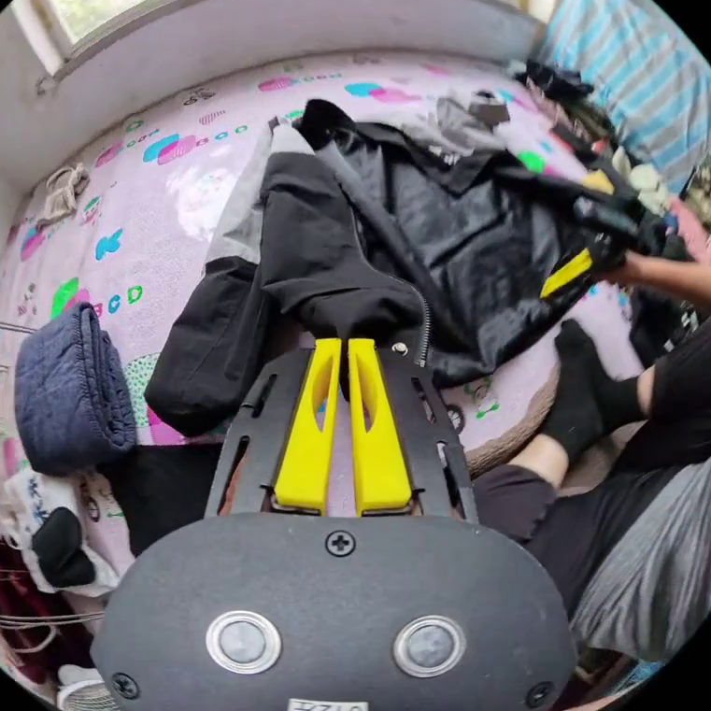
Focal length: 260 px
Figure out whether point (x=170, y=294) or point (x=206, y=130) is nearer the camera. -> Point (x=170, y=294)
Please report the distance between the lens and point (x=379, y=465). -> 2.8 inches
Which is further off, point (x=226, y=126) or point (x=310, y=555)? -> Point (x=226, y=126)
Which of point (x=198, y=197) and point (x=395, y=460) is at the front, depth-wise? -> Point (x=395, y=460)
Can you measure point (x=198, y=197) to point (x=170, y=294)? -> 12.0 inches
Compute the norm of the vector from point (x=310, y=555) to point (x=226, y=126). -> 44.4 inches
